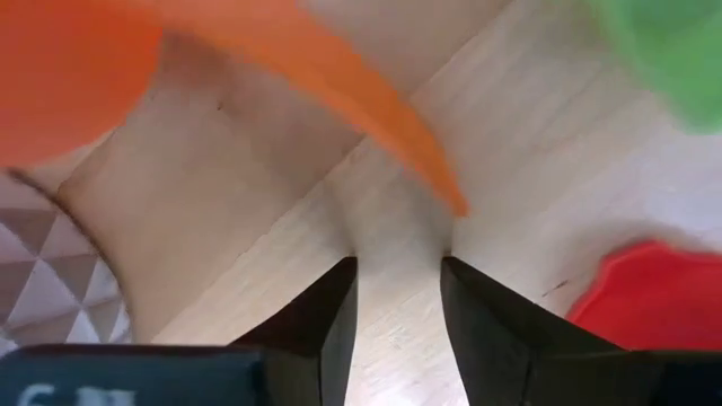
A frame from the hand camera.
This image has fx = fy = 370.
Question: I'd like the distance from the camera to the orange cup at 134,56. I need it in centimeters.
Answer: 8.3 centimeters.

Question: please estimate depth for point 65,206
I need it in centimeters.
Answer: 10.8 centimeters.

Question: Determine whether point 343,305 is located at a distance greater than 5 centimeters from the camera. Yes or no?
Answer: Yes.

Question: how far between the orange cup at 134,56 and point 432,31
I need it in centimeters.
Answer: 6.8 centimeters.

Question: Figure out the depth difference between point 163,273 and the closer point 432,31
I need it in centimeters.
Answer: 3.6 centimeters.

